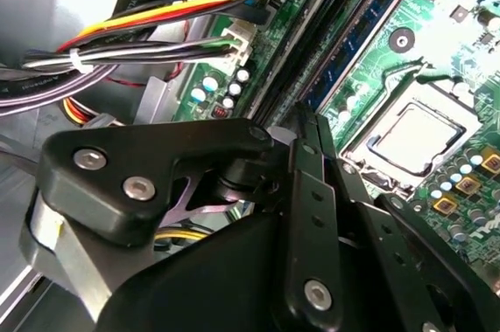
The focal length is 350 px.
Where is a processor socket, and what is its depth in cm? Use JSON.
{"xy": [425, 120], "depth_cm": 17.8}
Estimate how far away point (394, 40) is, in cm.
16.2
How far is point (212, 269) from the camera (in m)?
0.066
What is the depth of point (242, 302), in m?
0.063
